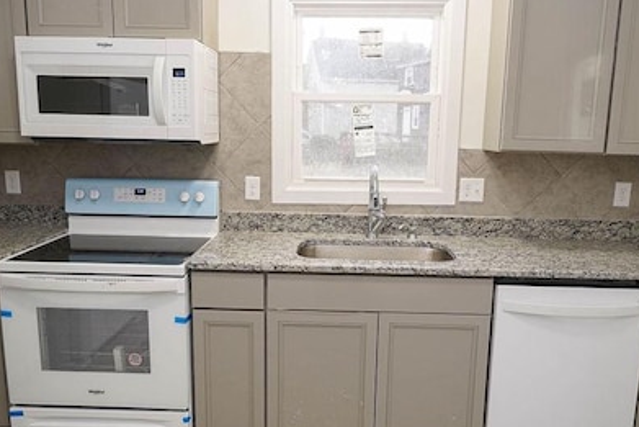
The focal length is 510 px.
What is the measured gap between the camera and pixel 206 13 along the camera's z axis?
89.8 inches

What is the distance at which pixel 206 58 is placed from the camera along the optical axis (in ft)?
7.53

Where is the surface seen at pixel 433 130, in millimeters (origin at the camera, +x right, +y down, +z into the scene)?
(574, -416, 2554)

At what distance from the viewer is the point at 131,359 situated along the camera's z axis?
2111 mm

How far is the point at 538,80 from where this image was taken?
214 centimetres

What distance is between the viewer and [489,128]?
2.39 metres

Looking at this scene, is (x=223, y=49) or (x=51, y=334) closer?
(x=51, y=334)

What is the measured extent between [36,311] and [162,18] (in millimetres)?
1305

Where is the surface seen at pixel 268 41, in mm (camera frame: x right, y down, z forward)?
(-242, -830, 2497)

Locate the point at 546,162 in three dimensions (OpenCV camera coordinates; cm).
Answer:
(113, -25, 251)

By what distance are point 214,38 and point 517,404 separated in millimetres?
2098

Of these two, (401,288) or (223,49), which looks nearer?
(401,288)

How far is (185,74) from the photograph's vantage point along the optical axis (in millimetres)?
2153

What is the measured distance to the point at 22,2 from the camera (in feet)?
7.32

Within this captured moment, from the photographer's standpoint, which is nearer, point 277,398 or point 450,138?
point 277,398

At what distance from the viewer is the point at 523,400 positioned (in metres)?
2.07

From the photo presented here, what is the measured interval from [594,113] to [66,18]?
2.28 metres

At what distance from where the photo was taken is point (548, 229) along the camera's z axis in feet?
8.34

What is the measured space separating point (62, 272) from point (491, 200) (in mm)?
1957

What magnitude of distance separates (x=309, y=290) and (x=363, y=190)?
2.42ft

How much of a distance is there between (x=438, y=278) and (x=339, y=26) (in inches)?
52.5
